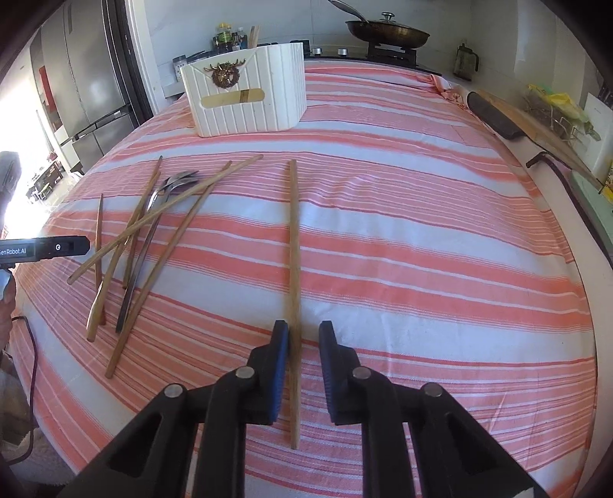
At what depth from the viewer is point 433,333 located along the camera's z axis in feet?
0.398

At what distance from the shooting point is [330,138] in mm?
260

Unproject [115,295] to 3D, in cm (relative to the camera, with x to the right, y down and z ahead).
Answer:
(-15.5, 2.5, 14.9)

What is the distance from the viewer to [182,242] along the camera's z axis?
6.86 inches

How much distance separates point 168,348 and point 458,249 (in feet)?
0.715

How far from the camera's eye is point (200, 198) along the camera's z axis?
0.203 meters

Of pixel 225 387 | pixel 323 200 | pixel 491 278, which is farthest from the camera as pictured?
pixel 323 200

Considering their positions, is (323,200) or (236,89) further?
(236,89)

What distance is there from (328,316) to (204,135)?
1.075 ft

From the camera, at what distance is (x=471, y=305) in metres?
0.128

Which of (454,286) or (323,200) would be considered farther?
(323,200)

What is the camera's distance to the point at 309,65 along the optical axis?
499 mm

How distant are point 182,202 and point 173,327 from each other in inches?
5.19

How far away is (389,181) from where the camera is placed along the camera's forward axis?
8.06 inches

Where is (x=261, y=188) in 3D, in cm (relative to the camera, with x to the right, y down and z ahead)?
(-3.8, -7.0, 20.7)

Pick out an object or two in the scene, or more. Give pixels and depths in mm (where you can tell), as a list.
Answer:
- single chopstick (294, 249): 164 mm
- fridge (88, 88)
- dark board (494, 114)
- pan (387, 32)

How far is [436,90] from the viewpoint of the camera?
0.439 m

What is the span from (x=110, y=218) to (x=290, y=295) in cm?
24.6
